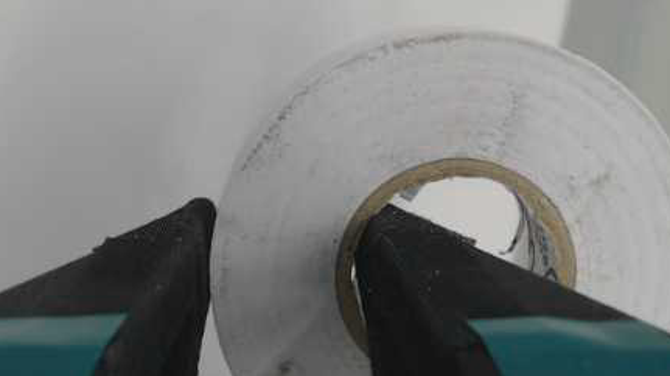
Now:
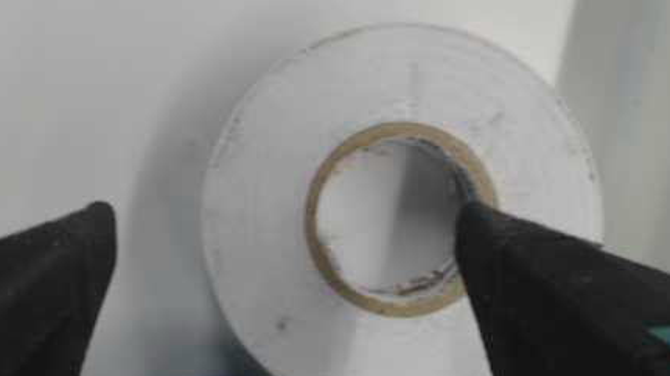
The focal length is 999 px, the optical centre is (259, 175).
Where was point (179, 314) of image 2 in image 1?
hidden
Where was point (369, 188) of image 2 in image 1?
hidden
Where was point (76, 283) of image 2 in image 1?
on the gripper
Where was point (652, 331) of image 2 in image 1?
on the gripper
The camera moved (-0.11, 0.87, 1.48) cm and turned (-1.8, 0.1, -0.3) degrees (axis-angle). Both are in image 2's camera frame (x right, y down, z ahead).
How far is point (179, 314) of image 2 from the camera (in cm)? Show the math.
Match in image 1: hidden, so can't triangulate
Estimated depth ≈ 20.7 cm
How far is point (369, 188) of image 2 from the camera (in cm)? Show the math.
Match in image 1: hidden, so can't triangulate
Estimated depth ≈ 20.7 cm
